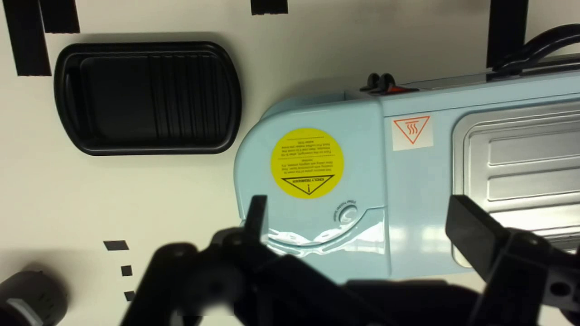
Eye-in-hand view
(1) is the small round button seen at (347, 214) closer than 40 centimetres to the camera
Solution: Yes
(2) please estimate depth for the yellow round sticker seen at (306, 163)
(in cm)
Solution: 29.5
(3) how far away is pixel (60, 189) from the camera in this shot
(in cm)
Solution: 53.9
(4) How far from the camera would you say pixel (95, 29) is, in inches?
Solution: 18.6
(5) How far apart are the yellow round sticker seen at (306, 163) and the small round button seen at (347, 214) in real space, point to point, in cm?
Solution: 6.1
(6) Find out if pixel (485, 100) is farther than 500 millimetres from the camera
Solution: No
